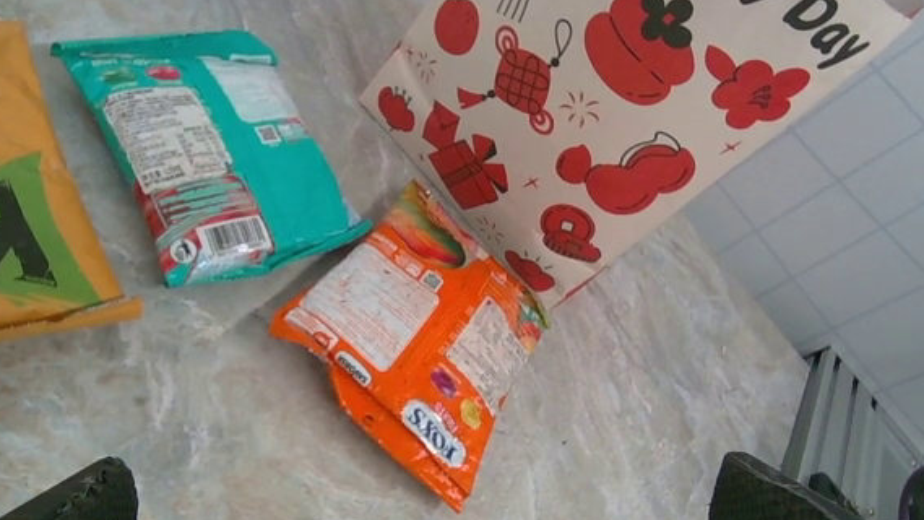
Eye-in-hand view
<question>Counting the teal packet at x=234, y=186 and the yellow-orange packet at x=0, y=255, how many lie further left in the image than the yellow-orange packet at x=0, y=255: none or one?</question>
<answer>none</answer>
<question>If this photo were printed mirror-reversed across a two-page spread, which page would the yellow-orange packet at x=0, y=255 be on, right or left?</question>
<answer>right</answer>
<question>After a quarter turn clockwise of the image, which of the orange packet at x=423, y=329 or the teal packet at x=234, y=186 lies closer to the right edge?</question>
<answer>the teal packet</answer>
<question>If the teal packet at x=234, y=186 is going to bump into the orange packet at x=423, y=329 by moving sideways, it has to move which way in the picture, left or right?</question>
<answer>right</answer>
